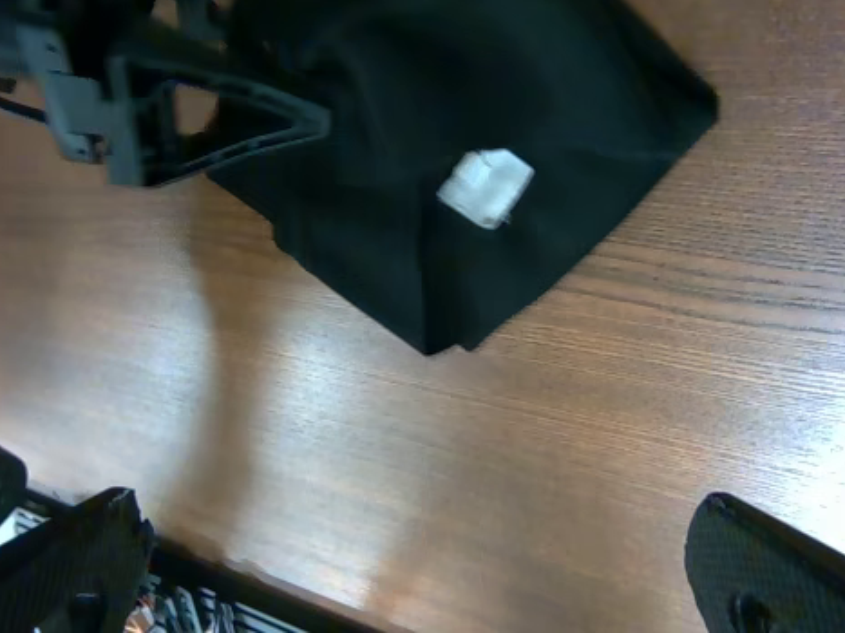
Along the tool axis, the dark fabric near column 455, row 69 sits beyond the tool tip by 21.5 cm.
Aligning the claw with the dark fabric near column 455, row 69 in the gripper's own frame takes 1.6 cm to the right and 5.8 cm up.
